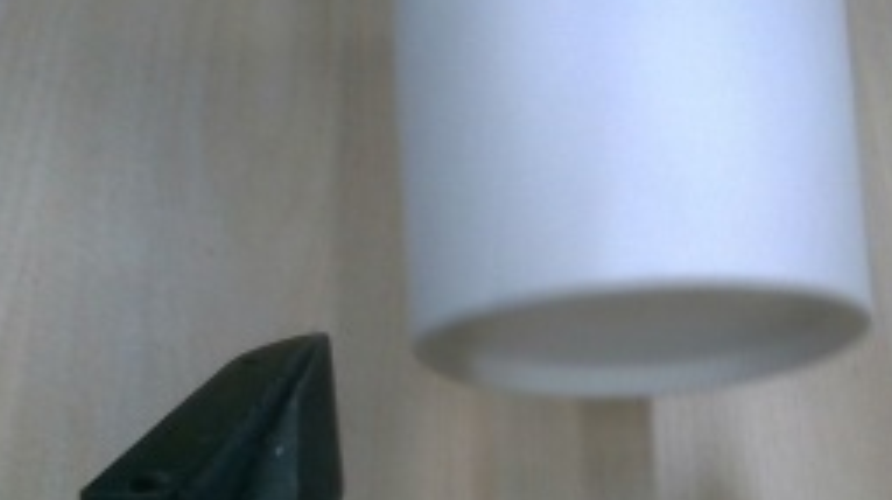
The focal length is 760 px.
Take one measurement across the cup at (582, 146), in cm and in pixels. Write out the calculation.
Physical span ≈ 5.2 cm
Opposite edges: (404, 157), (854, 130)
Span in pixels = √((854 − 404)² + (157 − 130)²) = 451 px
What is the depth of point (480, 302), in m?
0.08
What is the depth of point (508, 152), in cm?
7.7
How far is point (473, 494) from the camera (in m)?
0.14
